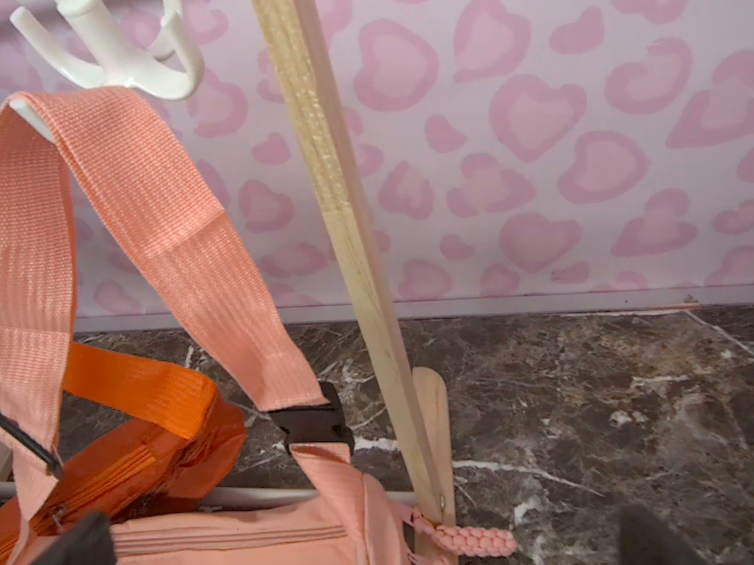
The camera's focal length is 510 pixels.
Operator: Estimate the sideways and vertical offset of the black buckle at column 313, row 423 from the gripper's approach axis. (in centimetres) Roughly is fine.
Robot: You'd move 3 centimeters left and 15 centimeters down.
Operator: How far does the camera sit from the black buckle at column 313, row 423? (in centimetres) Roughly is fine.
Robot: Estimated at 30 centimeters.
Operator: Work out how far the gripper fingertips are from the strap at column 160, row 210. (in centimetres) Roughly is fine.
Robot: Approximately 14 centimeters.
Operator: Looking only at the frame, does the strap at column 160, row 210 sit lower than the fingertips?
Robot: No.
